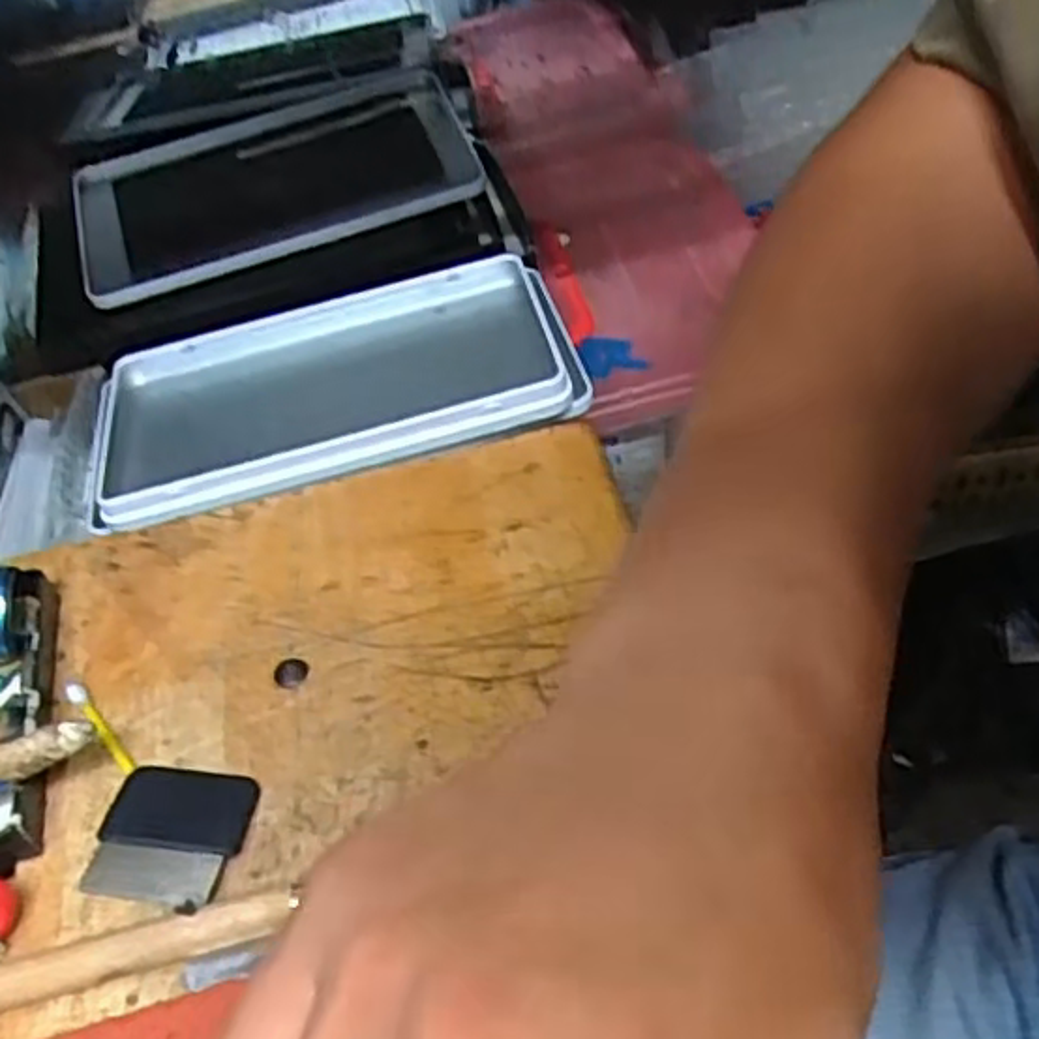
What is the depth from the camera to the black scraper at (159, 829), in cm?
29.4
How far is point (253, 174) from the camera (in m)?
0.47
